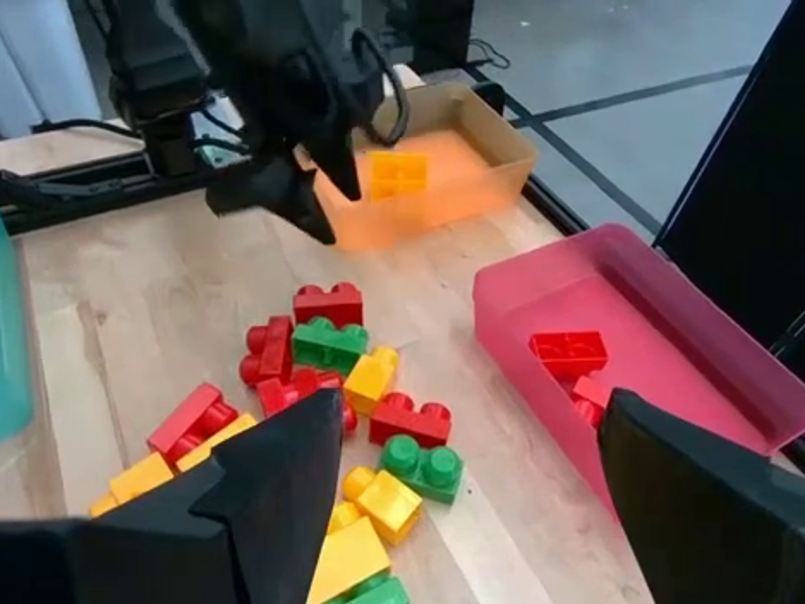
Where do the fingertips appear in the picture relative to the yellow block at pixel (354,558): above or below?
Above
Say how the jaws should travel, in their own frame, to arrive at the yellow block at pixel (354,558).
Left 5.7 cm, then down 22.8 cm, then forward 19.2 cm
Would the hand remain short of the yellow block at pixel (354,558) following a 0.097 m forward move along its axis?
Yes
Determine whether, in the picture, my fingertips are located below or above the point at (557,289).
Below
